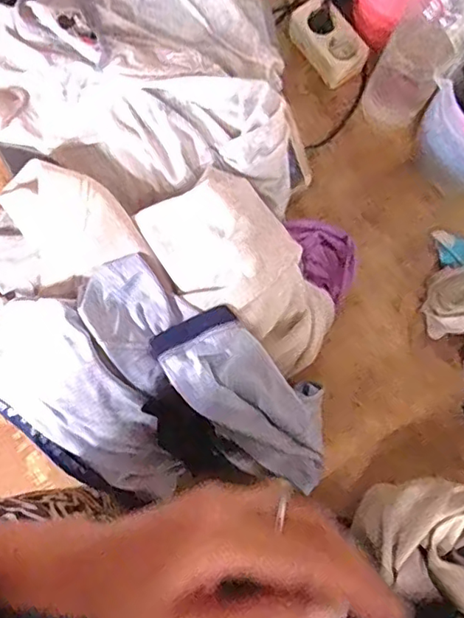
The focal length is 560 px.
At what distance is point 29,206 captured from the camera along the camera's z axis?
59.5 cm

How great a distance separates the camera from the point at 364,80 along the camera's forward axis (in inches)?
29.41

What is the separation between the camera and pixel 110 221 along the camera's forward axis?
0.576m

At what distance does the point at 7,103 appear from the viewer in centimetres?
61.2

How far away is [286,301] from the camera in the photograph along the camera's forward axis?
590 millimetres

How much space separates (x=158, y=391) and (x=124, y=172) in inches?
9.59

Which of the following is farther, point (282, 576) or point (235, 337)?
point (235, 337)

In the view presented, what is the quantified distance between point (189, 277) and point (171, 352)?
3.07 inches

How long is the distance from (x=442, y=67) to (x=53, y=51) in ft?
1.381

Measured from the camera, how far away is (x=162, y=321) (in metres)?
0.563

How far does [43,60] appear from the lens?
60.6cm

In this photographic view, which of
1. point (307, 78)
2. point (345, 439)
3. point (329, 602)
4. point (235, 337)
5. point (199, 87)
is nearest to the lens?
point (329, 602)

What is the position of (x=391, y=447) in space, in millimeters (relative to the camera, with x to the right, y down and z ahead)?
(190, 166, 671)

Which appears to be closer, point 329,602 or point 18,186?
point 329,602

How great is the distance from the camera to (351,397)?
2.225ft

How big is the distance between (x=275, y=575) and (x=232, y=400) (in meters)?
0.333

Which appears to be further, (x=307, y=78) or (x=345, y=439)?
(x=307, y=78)

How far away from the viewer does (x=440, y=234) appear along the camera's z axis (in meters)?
0.719

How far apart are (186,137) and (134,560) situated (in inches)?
18.42

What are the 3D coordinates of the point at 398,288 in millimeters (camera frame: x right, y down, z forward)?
(209, -25, 710)

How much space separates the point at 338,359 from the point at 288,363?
0.348ft

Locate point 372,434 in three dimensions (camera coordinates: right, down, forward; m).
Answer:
(0.168, 0.150, 0.670)

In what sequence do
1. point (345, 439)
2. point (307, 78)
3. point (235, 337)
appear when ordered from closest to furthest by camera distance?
point (235, 337), point (345, 439), point (307, 78)
